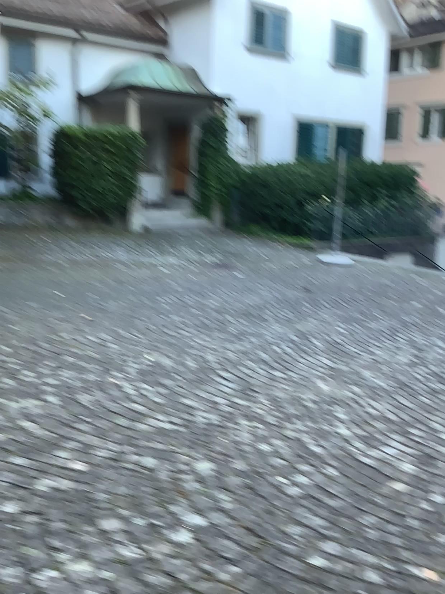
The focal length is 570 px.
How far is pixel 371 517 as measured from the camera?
8.22 feet

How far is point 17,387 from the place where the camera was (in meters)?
3.58

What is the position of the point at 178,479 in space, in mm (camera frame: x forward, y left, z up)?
(2657, 204, -835)

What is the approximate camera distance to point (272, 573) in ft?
6.77

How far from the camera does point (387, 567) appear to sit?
2.16 metres

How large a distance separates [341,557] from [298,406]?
159cm

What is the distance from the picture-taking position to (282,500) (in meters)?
2.56

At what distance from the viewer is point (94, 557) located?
2.05m

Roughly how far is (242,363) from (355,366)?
0.96m

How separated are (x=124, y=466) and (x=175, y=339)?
91.5 inches

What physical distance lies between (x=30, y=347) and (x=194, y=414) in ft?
5.42

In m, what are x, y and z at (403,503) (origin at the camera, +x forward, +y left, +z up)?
(2.65, -0.82, -0.94)

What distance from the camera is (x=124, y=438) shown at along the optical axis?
3015mm

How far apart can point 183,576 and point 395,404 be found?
7.78 ft

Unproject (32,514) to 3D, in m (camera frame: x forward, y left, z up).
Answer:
(2.27, 0.74, -0.85)

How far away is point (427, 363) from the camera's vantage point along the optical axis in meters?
4.95

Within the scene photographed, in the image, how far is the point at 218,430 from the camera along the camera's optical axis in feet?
10.7
